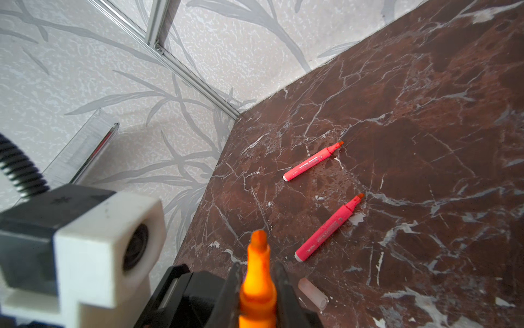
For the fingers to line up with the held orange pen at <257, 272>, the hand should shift 0.2 centimetres right.
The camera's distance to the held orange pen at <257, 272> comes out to 7.2 centimetres.
